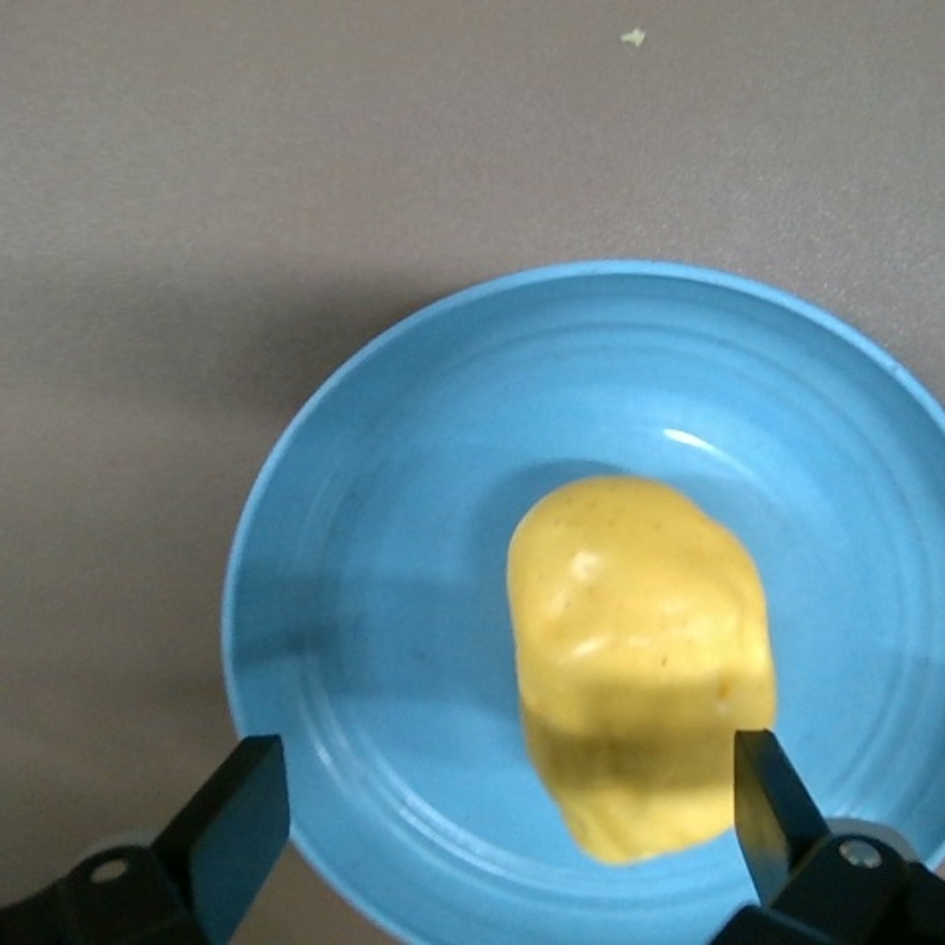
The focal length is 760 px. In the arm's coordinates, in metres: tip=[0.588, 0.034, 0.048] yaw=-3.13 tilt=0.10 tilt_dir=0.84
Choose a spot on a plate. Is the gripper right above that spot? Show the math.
Plate: at (382, 495)
Going straight down, the gripper lands at: (517, 727)
Gap right in the image ~ -0.036 m
Gap up in the image ~ 0.048 m
Image right, in the arm's axes = (cos(yaw), sin(yaw)) = (cos(-3.13), sin(-3.13)) = (-1.000, -0.012)
Image up, in the arm's axes = (-sin(yaw), cos(yaw)) = (0.012, -1.000)
Move = gap right * image right + gap up * image up = -0.036 * (-1.000, -0.012) + 0.048 * (0.012, -1.000) = (0.037, -0.048) m
Target = tip + move = (0.588, 0.034) + (0.037, -0.048) = (0.625, -0.014) m
Distance to move = sqrt(0.037**2 + (-0.048)**2) = 0.061 m
Lined up (within 0.02 m)? 0.061 >= 0.02, so no
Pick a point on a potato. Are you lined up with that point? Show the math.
Potato: at (640, 660)
Going straight down, the gripper lands at: (517, 727)
Gap right in the image ~ 0.027 m
Gap up in the image ~ 0.022 m
Image right, in the arm's axes = (cos(yaw), sin(yaw)) = (cos(-3.13), sin(-3.13)) = (-1.000, -0.012)
Image up, in the arm's axes = (-sin(yaw), cos(yaw)) = (0.012, -1.000)
Move = gap right * image right + gap up * image up = 0.027 * (-1.000, -0.012) + 0.022 * (0.012, -1.000) = (-0.027, -0.022) m
Target = tip + move = (0.588, 0.034) + (-0.027, -0.022) = (0.561, 0.012) m
Distance to move = sqrt((-0.027)**2 + (-0.022)**2) = 0.035 m
Lined up (within 0.02 m)? 0.035 >= 0.02, so no
